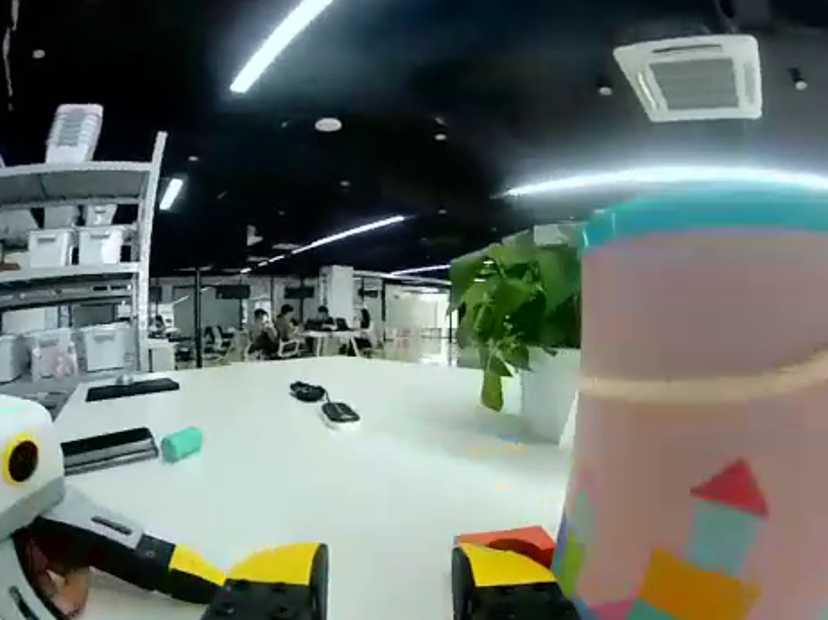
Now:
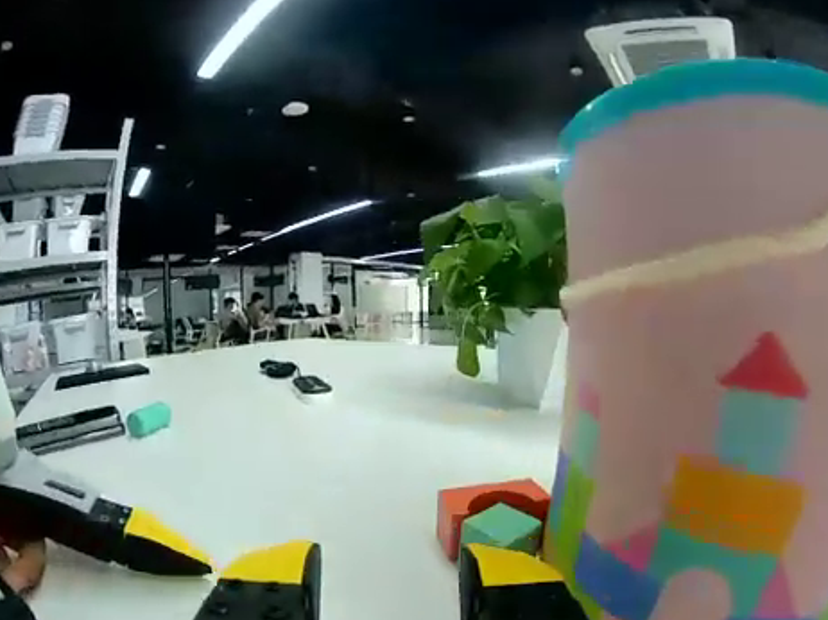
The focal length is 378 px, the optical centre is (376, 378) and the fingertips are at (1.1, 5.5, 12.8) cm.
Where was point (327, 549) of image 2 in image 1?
[335, 556]
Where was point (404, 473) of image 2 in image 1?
[425, 509]
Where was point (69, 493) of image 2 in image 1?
[115, 529]
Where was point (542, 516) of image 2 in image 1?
[546, 564]
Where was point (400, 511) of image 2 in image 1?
[420, 550]
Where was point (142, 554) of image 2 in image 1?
[186, 587]
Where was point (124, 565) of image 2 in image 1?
[167, 594]
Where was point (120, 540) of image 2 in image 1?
[165, 574]
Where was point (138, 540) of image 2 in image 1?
[182, 574]
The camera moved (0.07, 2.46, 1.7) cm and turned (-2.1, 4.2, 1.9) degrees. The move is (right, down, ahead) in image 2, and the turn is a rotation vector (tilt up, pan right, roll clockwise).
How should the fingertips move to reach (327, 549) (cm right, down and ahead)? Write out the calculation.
In image 1: (335, 556)
Lens distortion: too large to triangulate
Depth by eye ~ 19.2 cm
Right of the camera ~ -2.7 cm
Down from the camera ~ 9.4 cm
Offset = (right, down, depth) - fingertips = (-2.7, 9.4, 19.2) - (1.1, 5.5, 12.8) = (-3.8, 3.9, 6.4) cm
Between the fingers? no
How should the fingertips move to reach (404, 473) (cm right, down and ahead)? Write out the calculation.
In image 1: (425, 509)
Lens distortion: too large to triangulate
Depth by eye ~ 28.9 cm
Right of the camera ~ 2.2 cm
Down from the camera ~ 7.5 cm
Offset = (right, down, depth) - fingertips = (2.2, 7.5, 28.9) - (1.1, 5.5, 12.8) = (1.1, 2.0, 16.1) cm
Between the fingers? no
